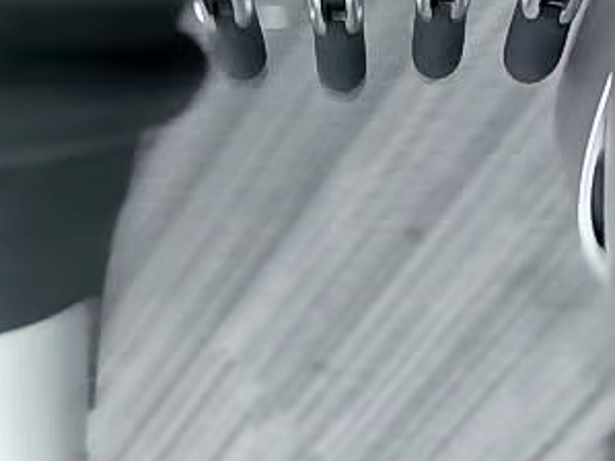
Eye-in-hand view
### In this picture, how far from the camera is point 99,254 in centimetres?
10.0 cm

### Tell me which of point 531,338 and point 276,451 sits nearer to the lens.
point 531,338

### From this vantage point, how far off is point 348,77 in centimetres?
22.0 cm

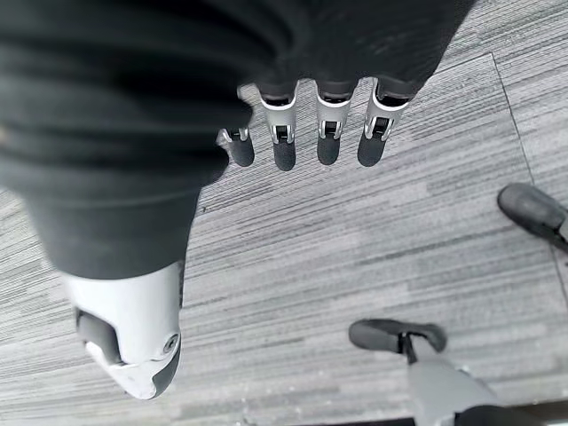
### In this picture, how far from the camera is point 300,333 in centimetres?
64.1 cm

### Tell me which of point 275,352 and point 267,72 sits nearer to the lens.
point 267,72

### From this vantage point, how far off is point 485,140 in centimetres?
53.4 cm

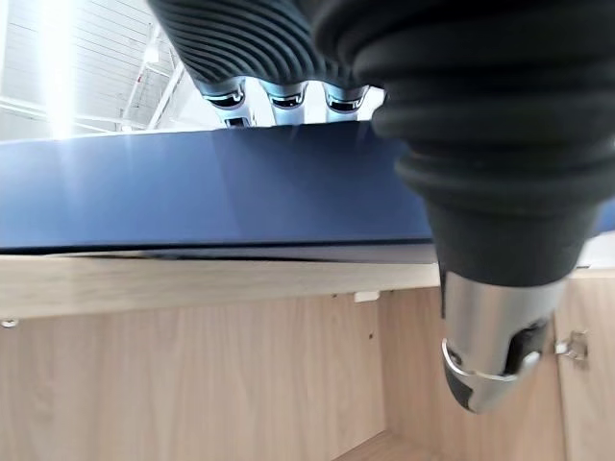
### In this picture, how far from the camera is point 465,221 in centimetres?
6.0 cm

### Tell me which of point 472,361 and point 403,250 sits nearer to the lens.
point 472,361

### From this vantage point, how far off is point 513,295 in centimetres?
6.4 cm

